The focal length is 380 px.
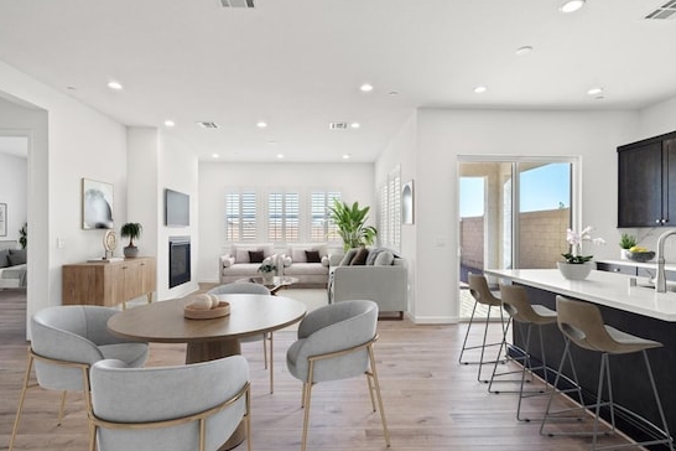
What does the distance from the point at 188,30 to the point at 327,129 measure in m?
3.28

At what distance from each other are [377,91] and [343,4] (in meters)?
1.75

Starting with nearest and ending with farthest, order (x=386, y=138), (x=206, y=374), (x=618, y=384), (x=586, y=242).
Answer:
1. (x=206, y=374)
2. (x=618, y=384)
3. (x=586, y=242)
4. (x=386, y=138)

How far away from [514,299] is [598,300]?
571 millimetres

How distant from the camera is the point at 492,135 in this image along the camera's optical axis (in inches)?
202

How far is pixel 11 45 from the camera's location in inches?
129

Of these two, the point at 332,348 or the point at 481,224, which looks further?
the point at 481,224

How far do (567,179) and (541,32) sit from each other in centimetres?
282

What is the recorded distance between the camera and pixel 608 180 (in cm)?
521

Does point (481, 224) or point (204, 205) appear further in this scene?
point (204, 205)

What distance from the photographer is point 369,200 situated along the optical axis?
9.26 m

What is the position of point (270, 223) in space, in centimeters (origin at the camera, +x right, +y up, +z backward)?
(-161, 4, -910)

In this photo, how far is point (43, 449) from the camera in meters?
2.14

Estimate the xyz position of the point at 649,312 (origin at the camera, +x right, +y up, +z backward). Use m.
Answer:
(1.48, -0.42, -1.84)

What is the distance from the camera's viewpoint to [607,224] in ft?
17.0

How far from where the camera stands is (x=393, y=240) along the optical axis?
722 centimetres

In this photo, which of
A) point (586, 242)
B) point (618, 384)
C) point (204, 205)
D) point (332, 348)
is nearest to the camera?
point (332, 348)

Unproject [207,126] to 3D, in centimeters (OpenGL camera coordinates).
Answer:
(-204, 153, -594)

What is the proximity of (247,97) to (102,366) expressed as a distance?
383cm

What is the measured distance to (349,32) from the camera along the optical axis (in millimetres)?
3094

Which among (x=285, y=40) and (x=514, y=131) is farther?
(x=514, y=131)

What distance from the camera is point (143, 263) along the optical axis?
5.40 meters

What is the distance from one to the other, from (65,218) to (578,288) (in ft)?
17.2
